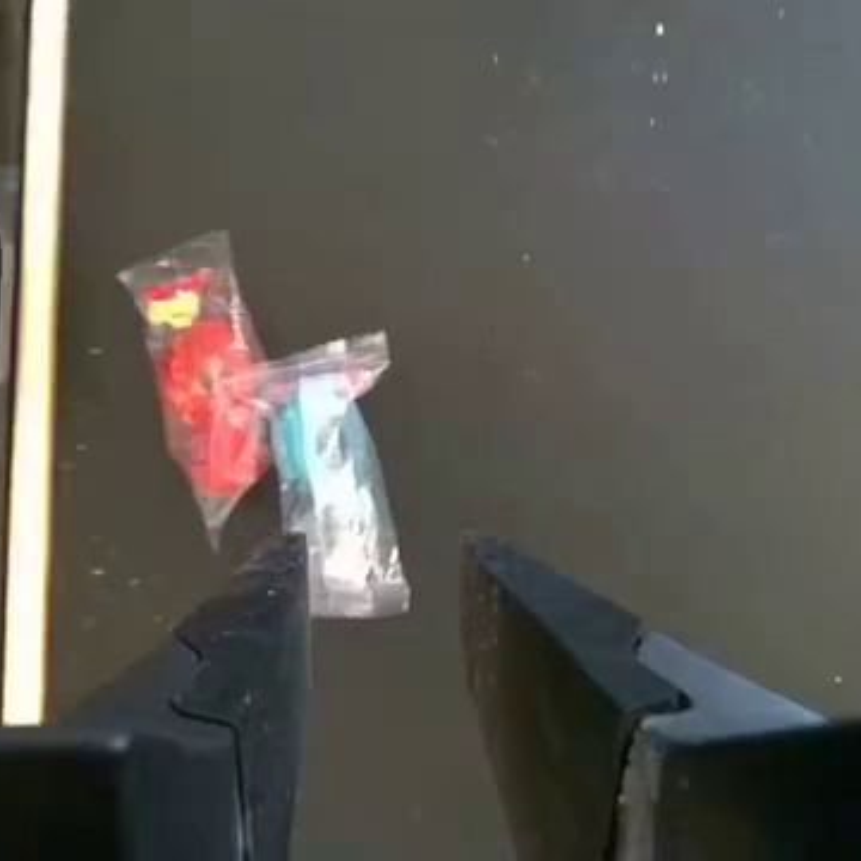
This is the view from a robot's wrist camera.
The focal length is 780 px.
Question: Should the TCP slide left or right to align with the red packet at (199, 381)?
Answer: Left.

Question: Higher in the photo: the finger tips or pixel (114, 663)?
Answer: The finger tips.

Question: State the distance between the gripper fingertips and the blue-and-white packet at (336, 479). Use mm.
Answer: 92 millimetres.

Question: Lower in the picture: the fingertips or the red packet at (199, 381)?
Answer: The fingertips.

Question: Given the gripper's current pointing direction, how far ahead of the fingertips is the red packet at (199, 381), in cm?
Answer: 10 centimetres.

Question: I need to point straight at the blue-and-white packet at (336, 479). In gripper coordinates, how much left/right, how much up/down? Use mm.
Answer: 7 millimetres left, then 26 millimetres down.

